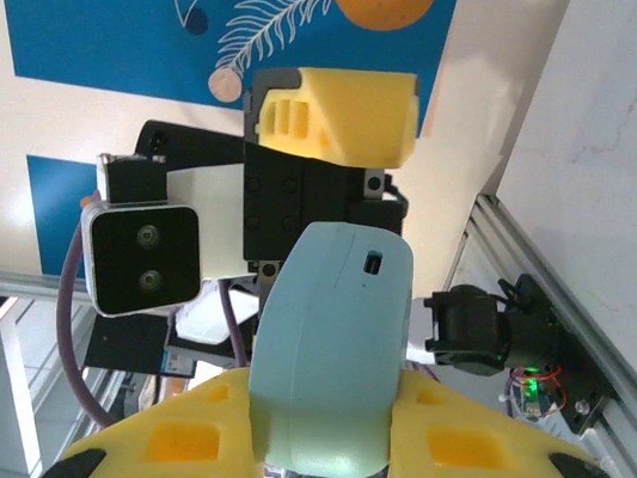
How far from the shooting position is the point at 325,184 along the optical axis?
0.195 m

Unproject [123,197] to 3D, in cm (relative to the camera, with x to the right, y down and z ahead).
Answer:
(-7.6, -1.6, 18.2)

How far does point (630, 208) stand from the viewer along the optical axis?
445mm

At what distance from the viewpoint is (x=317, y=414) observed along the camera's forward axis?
7.6cm

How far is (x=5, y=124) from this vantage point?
28.13 inches

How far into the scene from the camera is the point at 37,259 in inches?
33.01

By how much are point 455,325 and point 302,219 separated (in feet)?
1.134

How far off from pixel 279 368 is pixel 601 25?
607mm

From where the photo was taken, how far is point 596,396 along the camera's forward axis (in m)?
0.452

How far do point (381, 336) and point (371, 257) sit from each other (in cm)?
2.1

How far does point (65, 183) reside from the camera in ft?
2.509

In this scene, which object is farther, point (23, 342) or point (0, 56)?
point (23, 342)

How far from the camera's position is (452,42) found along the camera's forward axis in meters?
0.664

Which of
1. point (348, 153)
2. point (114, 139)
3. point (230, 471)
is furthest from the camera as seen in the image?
point (114, 139)

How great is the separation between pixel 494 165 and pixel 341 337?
75.2 cm

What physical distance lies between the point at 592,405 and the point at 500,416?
0.467 m

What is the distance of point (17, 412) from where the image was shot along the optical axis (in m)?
3.900

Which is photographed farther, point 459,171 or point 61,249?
point 61,249

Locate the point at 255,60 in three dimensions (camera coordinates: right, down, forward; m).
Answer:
(-0.092, -0.260, 0.673)

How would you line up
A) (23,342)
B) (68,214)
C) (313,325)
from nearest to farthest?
(313,325)
(68,214)
(23,342)

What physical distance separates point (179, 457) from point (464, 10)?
708mm

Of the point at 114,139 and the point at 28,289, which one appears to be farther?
the point at 28,289

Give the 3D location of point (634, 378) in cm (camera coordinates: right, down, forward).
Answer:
(28.3, 12.5, 41.9)
